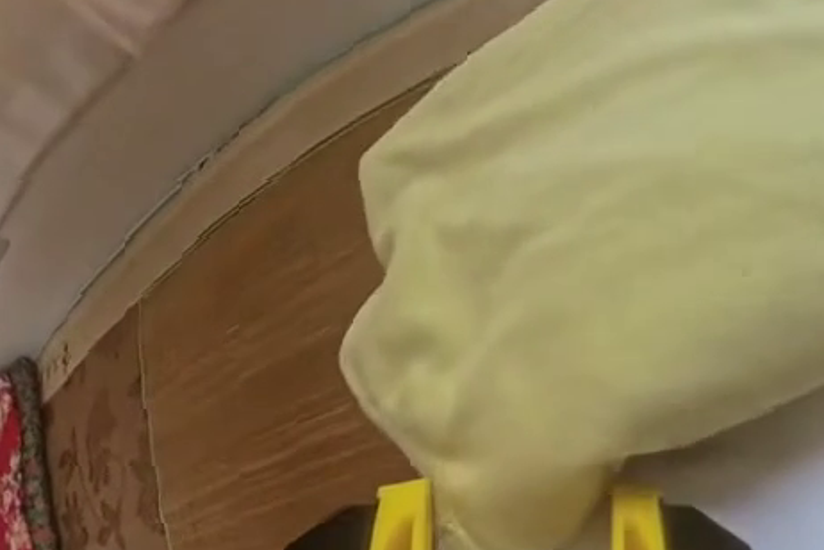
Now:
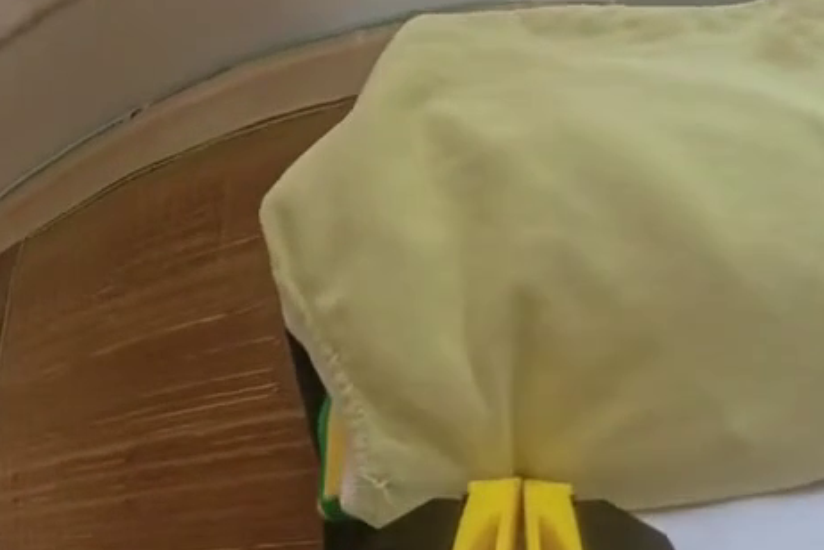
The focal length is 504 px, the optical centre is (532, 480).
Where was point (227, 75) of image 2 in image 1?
[275, 106]
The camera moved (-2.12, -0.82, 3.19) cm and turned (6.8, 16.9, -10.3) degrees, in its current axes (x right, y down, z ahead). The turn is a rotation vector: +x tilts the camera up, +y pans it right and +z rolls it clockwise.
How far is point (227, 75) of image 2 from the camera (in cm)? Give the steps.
In image 1: (275, 106)
Lens distortion: too large to triangulate
Depth ≈ 49.1 cm
